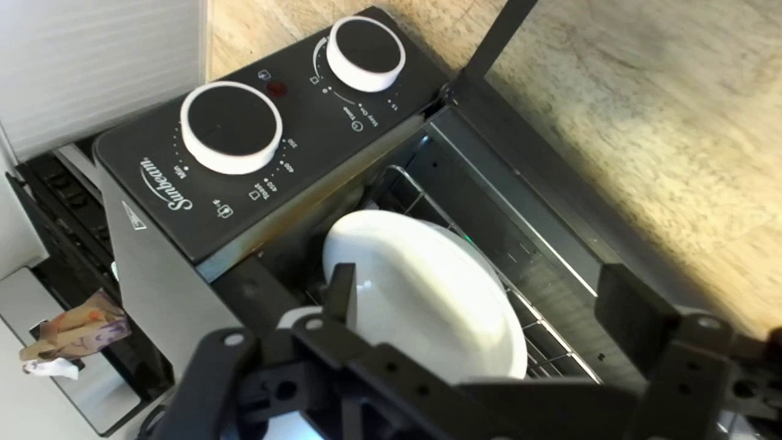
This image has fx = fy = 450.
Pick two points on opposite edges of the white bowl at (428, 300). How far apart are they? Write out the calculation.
True span ≈ 12.9 cm
Edge pixels: (324, 243), (525, 345)
Span in pixels = sqrt((525 - 324)^2 + (345 - 243)^2) = 225 px
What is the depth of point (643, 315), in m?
0.13
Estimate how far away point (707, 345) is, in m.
0.10
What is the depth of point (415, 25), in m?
0.30
